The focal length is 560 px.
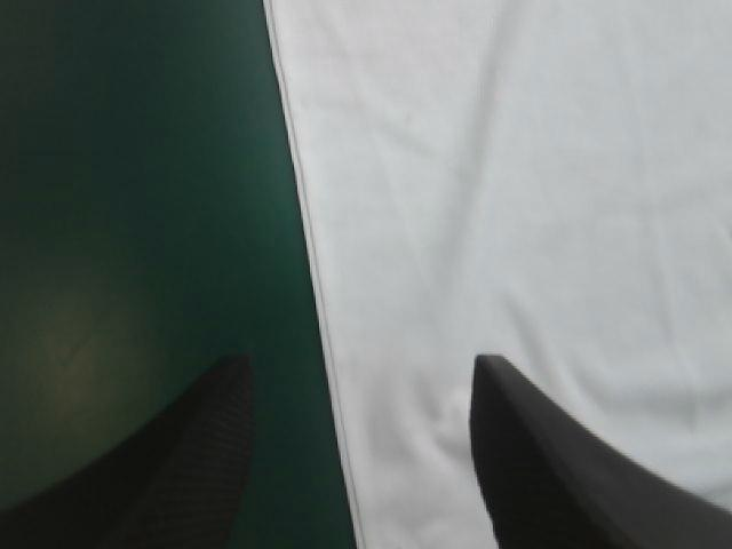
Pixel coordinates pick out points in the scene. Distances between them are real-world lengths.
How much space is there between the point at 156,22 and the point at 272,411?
0.169m

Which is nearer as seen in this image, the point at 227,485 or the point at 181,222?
the point at 227,485

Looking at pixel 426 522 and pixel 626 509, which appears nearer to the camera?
pixel 626 509

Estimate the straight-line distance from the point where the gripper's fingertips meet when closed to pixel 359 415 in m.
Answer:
0.130

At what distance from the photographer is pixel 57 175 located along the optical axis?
9.12 inches

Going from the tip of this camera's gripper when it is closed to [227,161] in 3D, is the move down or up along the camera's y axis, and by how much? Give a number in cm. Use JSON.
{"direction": "up", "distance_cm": 6.7}

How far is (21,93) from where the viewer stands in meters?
0.230

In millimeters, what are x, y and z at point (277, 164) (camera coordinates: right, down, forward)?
(-36, -35, 240)

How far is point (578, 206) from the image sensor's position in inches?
10.01

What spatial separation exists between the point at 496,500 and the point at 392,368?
0.143 meters

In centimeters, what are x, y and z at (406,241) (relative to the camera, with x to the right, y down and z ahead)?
(1.9, -0.2, 23.8)

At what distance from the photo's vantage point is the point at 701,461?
26.0cm

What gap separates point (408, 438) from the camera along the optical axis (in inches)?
9.64

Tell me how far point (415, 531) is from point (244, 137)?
18.3 centimetres

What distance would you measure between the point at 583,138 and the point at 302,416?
6.84 inches

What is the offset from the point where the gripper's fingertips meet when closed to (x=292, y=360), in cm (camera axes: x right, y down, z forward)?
(-3.1, 1.7, 11.9)

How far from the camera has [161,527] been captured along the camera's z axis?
0.069m

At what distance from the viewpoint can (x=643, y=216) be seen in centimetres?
25.7

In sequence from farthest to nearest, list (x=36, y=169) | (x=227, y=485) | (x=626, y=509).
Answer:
(x=36, y=169) → (x=227, y=485) → (x=626, y=509)

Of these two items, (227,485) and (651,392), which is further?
(651,392)

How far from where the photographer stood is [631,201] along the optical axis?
0.257m

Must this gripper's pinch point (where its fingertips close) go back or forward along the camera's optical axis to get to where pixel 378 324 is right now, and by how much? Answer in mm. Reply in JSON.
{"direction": "forward", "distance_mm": 121}

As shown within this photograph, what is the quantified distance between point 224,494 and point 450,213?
0.172 m

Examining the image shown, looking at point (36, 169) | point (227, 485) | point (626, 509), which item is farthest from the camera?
point (36, 169)

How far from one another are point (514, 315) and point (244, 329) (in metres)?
0.117

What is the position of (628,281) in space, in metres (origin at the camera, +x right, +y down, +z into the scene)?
(0.120, 0.016, 0.256)

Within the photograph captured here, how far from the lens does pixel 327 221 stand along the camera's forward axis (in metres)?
0.243
